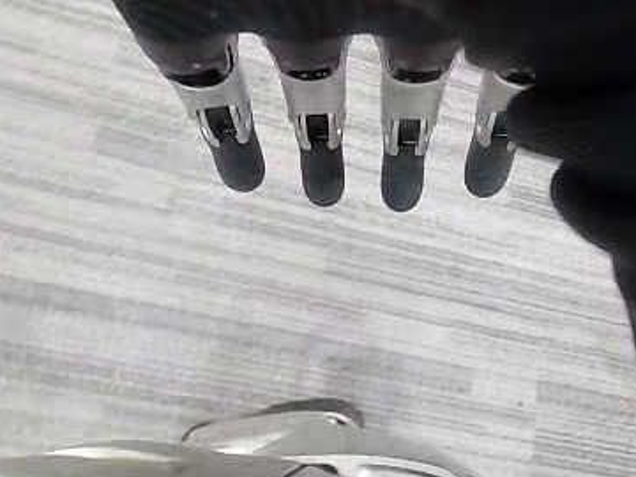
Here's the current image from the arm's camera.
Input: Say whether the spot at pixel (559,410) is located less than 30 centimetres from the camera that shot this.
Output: no
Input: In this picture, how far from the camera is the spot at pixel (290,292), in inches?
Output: about 20.3 inches
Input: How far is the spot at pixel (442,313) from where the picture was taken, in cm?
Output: about 52.8 centimetres
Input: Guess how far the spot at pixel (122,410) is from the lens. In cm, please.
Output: about 47.5 centimetres
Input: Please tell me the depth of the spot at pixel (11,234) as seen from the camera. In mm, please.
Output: about 506 millimetres
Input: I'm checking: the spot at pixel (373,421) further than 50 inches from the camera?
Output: no
